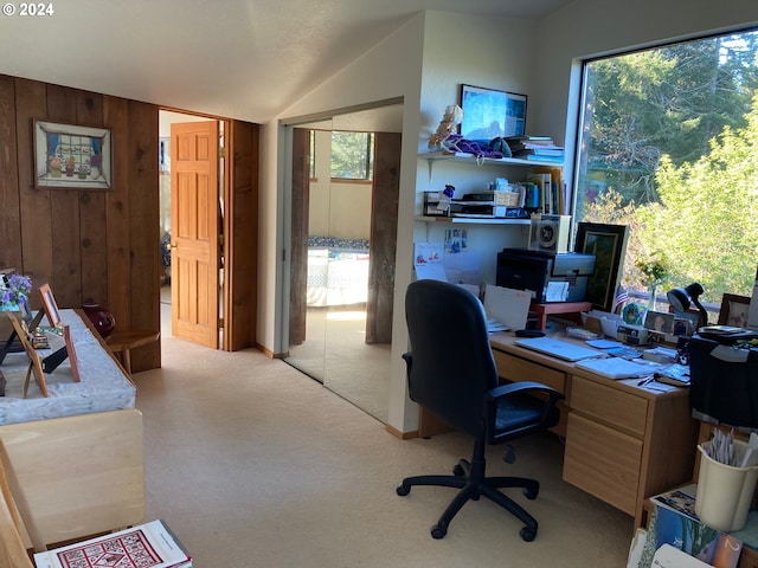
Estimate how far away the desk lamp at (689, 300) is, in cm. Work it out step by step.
Opposite edges: (699, 283), (699, 325)
Real size: about 19.6 cm
Size in the image = 325 - 283 = 42 px
Focal length: about 590 px
Depth = focal length * real size / size in the image = 590 * 19.6 / 42 = 275.3 cm
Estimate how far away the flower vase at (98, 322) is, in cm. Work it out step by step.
Opposite edges: (86, 302), (110, 335)
Real size: about 26.4 cm
Size in the image = sqrt((110 - 86)^2 + (335 - 302)^2) = 41 px
Depth = focal length * real size / size in the image = 590 * 26.4 / 41 = 379.9 cm
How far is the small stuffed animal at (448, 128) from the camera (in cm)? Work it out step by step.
Opposite edges: (457, 104), (434, 147)
Real size: about 25.7 cm
Size in the image = sqrt((457 - 434)^2 + (147 - 104)^2) = 49 px
Depth = focal length * real size / size in the image = 590 * 25.7 / 49 = 309.4 cm
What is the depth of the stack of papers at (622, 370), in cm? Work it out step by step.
Opposite edges: (577, 366), (658, 366)
Real size: about 34.2 cm
Size in the image = 658 - 577 = 81 px
Depth = focal length * real size / size in the image = 590 * 34.2 / 81 = 249.1 cm
